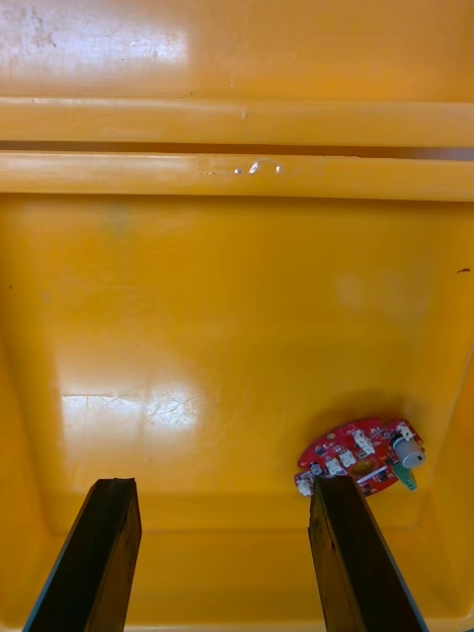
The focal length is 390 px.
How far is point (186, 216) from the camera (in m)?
0.214
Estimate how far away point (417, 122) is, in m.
0.139
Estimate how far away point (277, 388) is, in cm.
26.0
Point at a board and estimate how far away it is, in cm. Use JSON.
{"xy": [361, 456], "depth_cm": 27.0}
